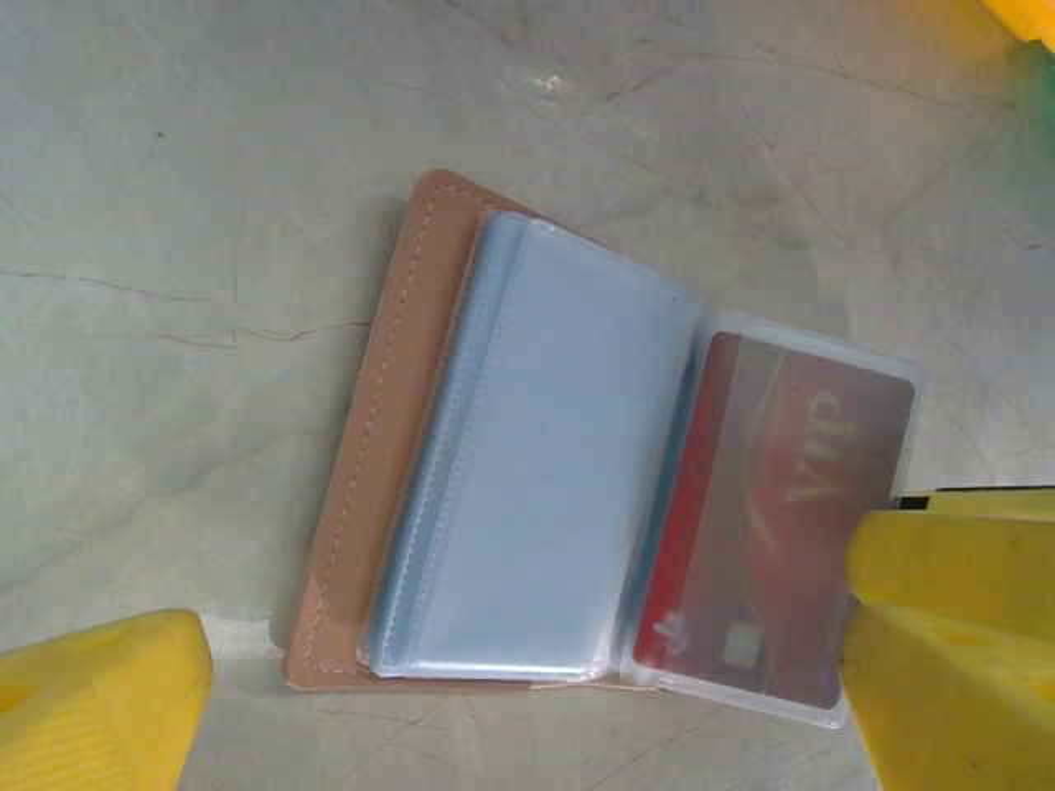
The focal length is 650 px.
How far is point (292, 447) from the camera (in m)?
0.128
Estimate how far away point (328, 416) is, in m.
0.130
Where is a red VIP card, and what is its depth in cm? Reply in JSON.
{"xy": [775, 511], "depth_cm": 16.1}
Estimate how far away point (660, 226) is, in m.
0.165
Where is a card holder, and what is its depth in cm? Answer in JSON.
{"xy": [543, 478], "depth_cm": 14.0}
